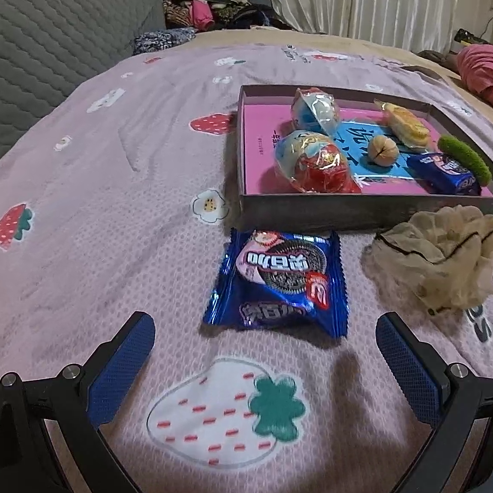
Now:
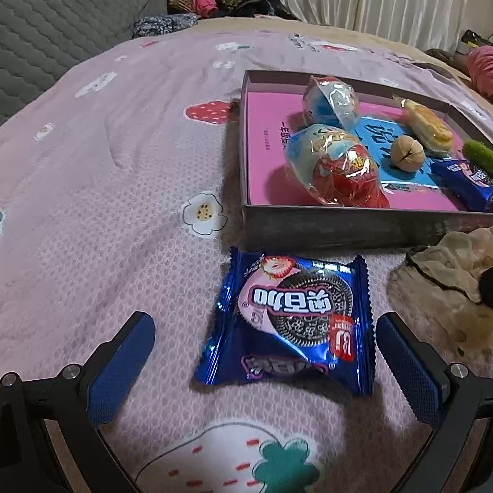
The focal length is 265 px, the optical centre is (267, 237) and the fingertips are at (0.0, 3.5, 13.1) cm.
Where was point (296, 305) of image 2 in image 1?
[280, 264]
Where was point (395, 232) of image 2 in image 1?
[368, 214]
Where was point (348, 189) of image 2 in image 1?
[322, 179]
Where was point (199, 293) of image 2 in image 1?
[207, 264]
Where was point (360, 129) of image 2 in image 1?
[342, 132]
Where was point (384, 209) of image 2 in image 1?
[353, 194]
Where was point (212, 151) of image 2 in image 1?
[215, 157]
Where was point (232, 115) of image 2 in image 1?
[231, 126]
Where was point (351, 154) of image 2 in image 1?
[324, 152]
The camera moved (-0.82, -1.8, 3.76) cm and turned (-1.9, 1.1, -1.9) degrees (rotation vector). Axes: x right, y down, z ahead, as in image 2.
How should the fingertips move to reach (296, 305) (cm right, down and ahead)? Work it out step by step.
In image 1: (280, 264)
Lens distortion: small
Corrected for the turn = (280, 264) rotated by (1.9, -1.1, 1.9) degrees = (274, 255)
Disparity in y = 255 - 305 = -50 px
Pixels from centre = 255 - 237 = 18 px
Depth = (focal length * move down - pixels from centre * move ahead) / disparity = (265 * (-1.8) - 18 * 3.76) / (-50) = (-477 - 67.68) / (-50) = -544.68 / (-50) = 10.9 cm
Right of the camera = (x - centre x) * depth / focal length = (296 - 267) * 10.9 / 265 = 1.2 cm
Down from the camera = (y - centre y) * depth / focal length = (305 - 237) * 10.9 / 265 = 2.8 cm
Offset = (right, down, depth) - fingertips = (1.2, 2.8, 10.9) - (0.0, 3.5, 13.1) = (1.2, -0.7, -2.2) cm
Between the fingers? maybe
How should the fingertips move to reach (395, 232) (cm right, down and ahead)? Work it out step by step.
In image 1: (368, 214)
Lens distortion: too large to triangulate
Depth by eye: about 14.9 cm
Right of the camera: about 7.8 cm
Down from the camera: about -0.3 cm
Offset = (right, down, depth) - fingertips = (7.8, -0.3, 14.9) - (0.0, 3.5, 13.1) = (7.8, -3.8, 1.8) cm
Between the fingers? no
